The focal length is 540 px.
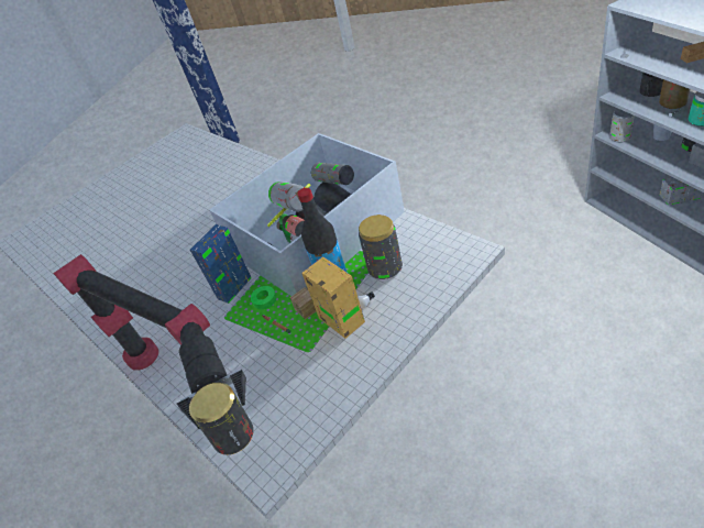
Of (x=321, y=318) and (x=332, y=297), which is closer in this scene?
(x=332, y=297)

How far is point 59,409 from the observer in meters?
2.161

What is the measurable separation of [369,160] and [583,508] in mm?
1142

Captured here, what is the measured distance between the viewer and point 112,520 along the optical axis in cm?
178.1

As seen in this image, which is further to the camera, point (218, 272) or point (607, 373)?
point (607, 373)

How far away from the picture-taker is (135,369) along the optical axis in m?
1.288

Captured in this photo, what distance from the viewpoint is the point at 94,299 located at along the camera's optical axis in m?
1.157

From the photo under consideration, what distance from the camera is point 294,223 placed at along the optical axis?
139.1 centimetres

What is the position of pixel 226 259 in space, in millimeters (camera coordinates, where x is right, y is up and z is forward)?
(-313, 12, 1345)

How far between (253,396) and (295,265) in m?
0.313

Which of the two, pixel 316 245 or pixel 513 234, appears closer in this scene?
pixel 316 245

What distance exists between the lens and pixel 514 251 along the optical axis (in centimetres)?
226.8

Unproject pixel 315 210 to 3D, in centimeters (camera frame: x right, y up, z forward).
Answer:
(-8.0, 11.6, 117.7)

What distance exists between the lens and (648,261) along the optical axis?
6.852 ft

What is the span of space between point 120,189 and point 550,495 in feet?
5.608

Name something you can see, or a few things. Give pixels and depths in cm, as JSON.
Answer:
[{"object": "bottle", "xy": [292, 223], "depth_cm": 139.5}, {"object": "can", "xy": [221, 418], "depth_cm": 84.6}, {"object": "cube", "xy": [303, 303], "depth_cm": 127.9}, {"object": "box", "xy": [221, 263], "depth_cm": 133.5}]

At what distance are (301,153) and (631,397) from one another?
4.201 ft

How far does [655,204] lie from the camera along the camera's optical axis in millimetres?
2048
